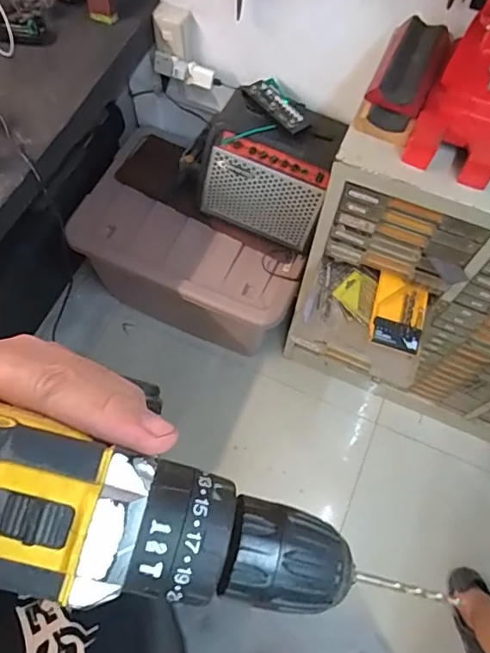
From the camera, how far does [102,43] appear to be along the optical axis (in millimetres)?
1038

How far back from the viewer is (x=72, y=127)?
3.092 ft

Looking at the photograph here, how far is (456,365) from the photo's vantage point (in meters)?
1.17

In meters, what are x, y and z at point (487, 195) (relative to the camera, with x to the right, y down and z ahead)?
(0.354, -0.191, 0.737)

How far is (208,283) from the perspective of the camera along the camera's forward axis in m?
1.30

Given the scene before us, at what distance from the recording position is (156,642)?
1.058ft

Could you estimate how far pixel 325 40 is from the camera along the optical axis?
0.99 m

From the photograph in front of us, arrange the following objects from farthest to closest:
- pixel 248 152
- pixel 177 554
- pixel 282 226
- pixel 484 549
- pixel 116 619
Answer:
pixel 484 549 > pixel 282 226 > pixel 248 152 > pixel 116 619 > pixel 177 554

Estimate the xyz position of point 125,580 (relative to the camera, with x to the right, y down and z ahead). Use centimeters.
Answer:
(-4.0, 8.5, 17.4)

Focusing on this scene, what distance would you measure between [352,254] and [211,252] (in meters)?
0.45

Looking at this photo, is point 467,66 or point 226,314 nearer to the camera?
point 467,66

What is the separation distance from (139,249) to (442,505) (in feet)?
3.64

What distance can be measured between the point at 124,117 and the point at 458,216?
3.521ft

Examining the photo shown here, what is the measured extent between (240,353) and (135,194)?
56.0cm

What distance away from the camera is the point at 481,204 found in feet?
2.42

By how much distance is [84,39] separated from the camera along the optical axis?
3.424ft

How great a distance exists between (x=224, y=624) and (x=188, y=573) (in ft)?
0.62

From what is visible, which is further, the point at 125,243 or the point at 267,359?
the point at 267,359

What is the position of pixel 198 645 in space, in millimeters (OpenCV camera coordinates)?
(-30, 204, 334)

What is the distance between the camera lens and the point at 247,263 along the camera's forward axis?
128.6cm

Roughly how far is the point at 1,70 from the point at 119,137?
51.9 centimetres

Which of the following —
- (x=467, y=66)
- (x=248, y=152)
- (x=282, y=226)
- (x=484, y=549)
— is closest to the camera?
(x=467, y=66)

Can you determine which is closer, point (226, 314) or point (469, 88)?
point (469, 88)
